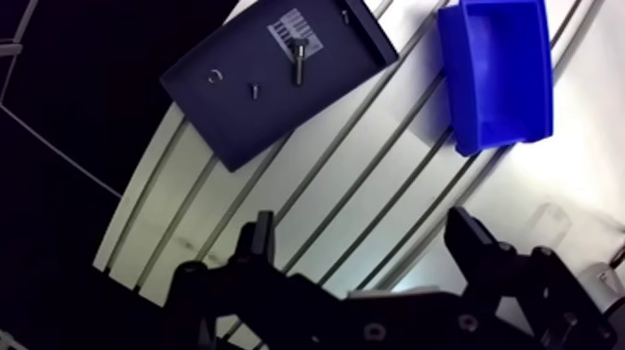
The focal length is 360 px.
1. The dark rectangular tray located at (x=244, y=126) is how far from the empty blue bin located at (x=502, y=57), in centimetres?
about 31.2 centimetres
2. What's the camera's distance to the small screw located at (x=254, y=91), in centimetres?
about 35.6 centimetres
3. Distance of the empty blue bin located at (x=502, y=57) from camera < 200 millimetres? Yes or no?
no
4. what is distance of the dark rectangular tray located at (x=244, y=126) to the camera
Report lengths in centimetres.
about 37.4 centimetres
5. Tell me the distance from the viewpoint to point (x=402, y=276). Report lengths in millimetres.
about 446 millimetres
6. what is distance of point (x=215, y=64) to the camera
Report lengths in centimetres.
about 35.1 centimetres
